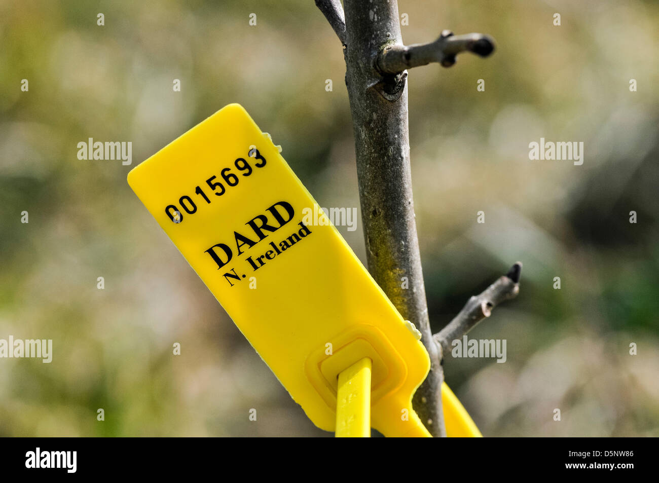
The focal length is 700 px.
[request] Looking at the yellow plastic tag, how wide is it (inches)? Reply in plain English.
[reply] The breadth of the yellow plastic tag is about 1 in.
[request] Give me the depth of the tree branch at <434, 51>. Report lengths in inches. Reply in plain English.
[reply] The image puts the tree branch at <434, 51> at a depth of 4 in.
[request] What's the distance from my viewpoint to the yellow plastic tag (inches)? Reply in plain English.
[reply] The distance between the lens and the yellow plastic tag is 6 in.
